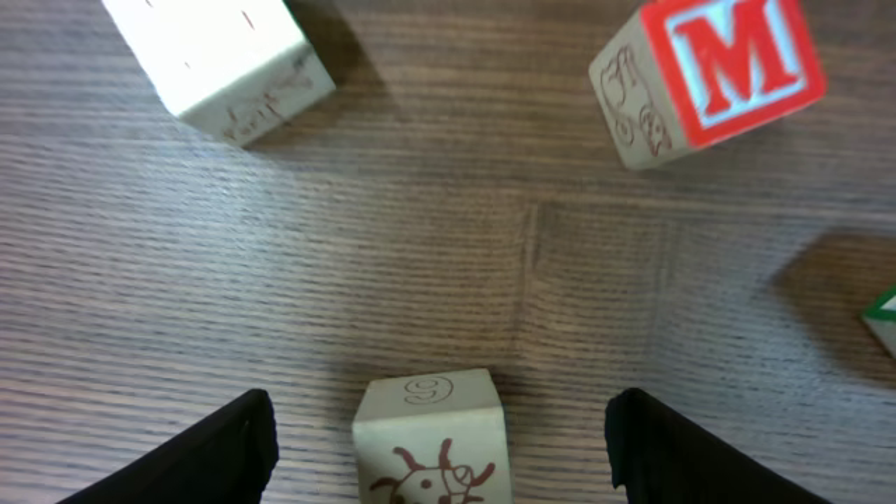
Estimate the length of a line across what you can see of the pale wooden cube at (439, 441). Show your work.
Physical span ≈ 3.0 cm
Opposite edges: (356, 450), (505, 435)
Apparent span = √((505 − 356)² + (450 − 435)²) = 150 px
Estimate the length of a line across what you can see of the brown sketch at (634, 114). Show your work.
Physical span ≈ 2.4 cm
Opposite edges: (610, 61), (652, 154)
Apparent span = √((652 − 610)² + (154 − 61)²) = 102 px
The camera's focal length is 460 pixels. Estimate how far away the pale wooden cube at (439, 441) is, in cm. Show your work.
Distance from the camera = focal length × physical span ÷ apparent span = 460 × 3.0 ÷ 150 = 9.2 cm
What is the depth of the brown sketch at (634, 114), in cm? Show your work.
Distance from the camera = focal length × physical span ÷ apparent span = 460 × 2.4 ÷ 102 = 10.8 cm
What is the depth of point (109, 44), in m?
0.119
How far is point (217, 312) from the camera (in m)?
0.120
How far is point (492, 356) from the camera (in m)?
0.121
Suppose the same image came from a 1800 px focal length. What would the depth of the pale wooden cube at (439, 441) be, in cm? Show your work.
Distance from the camera = focal length × physical span ÷ apparent span = 1800 × 3.0 ÷ 150 = 36.0 cm
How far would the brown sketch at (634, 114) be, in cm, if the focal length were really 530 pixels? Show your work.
Distance from the camera = focal length × physical span ÷ apparent span = 530 × 2.4 ÷ 102 = 12.5 cm
